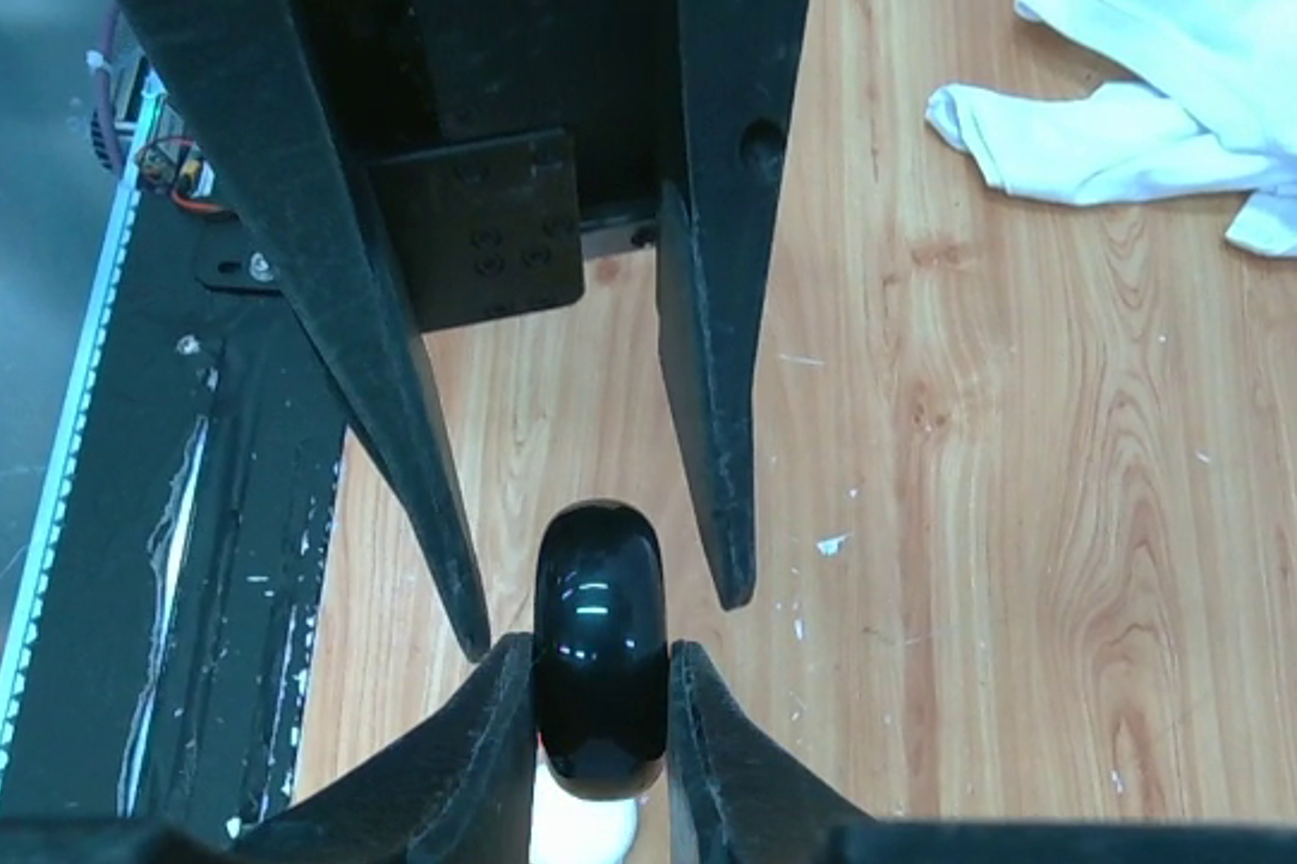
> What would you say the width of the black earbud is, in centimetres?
2.0 cm
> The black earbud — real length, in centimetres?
4.7 cm
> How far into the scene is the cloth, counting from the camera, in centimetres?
45.8 cm
